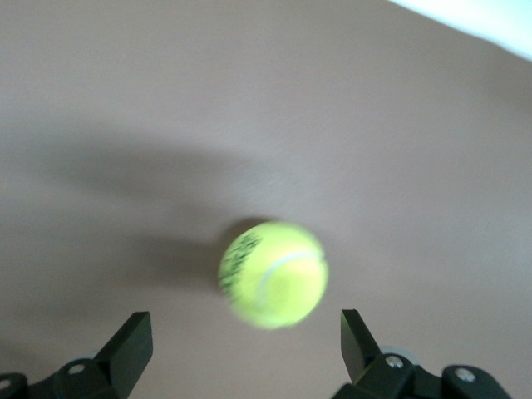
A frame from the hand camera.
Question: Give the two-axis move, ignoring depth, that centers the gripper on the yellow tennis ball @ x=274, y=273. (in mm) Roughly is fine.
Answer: Right by 15 millimeters, up by 15 millimeters

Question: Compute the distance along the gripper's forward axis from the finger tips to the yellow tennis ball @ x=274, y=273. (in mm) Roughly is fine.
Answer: 22 millimeters

